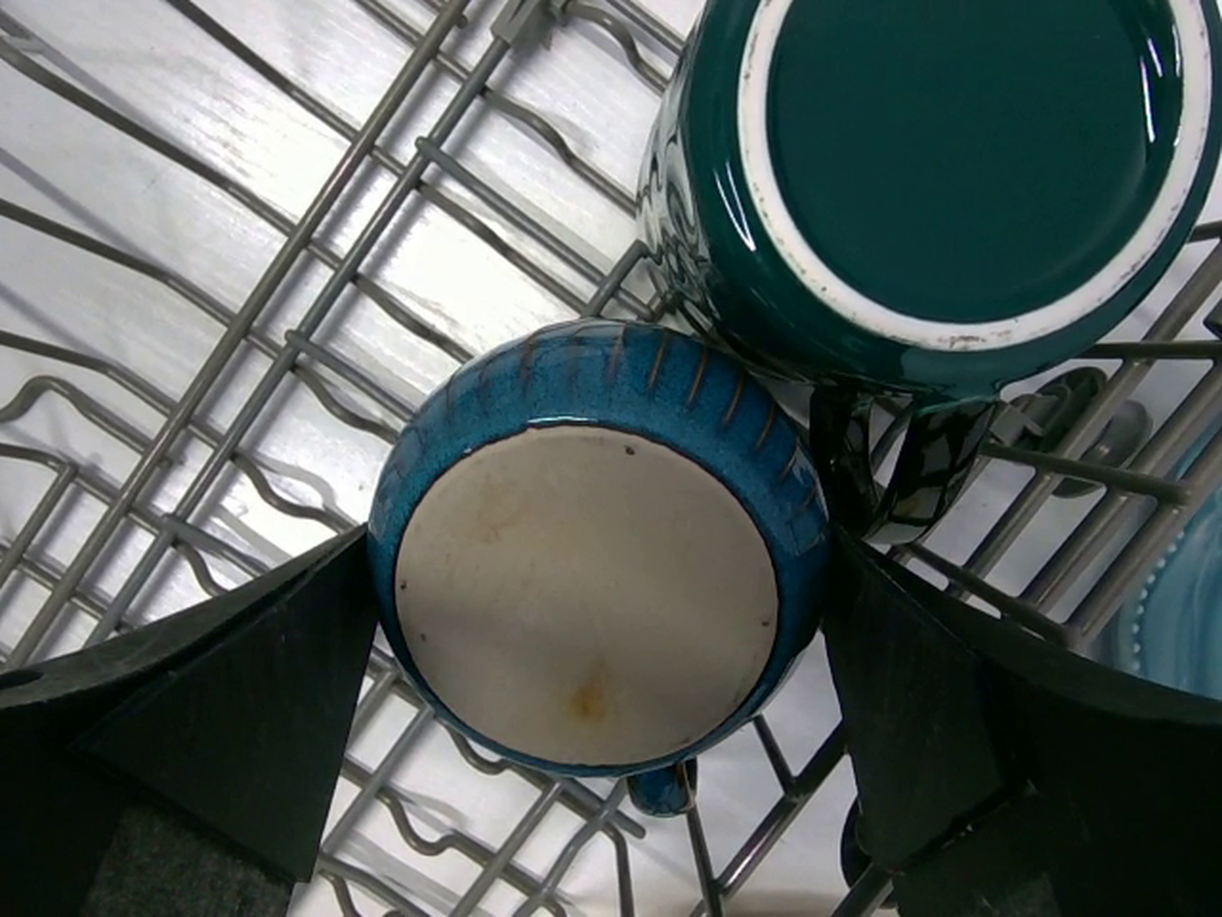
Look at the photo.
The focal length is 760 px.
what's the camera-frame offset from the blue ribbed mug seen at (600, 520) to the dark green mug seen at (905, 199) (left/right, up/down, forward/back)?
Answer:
43 millimeters to the right, 46 millimeters up, 7 millimeters back
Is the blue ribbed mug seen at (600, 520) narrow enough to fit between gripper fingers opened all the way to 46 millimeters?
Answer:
no
